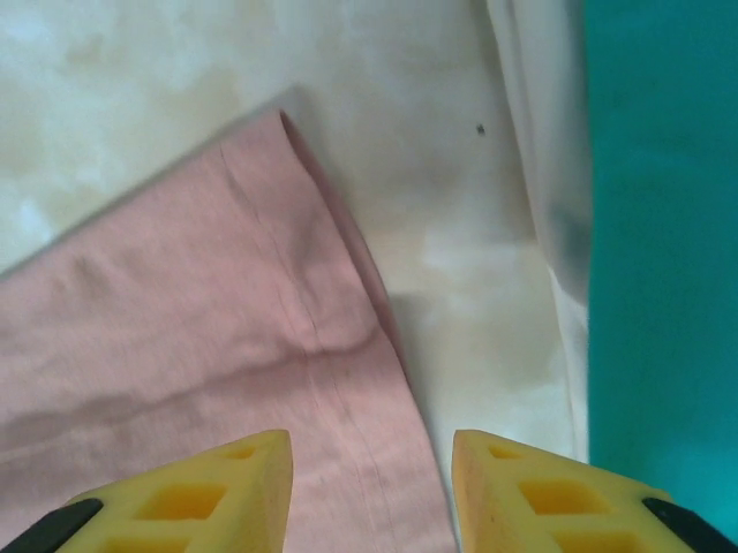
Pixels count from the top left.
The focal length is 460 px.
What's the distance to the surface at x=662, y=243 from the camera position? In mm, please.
80
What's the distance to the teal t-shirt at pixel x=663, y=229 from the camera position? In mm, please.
80
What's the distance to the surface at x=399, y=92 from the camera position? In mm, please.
129
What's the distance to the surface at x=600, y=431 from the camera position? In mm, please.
94
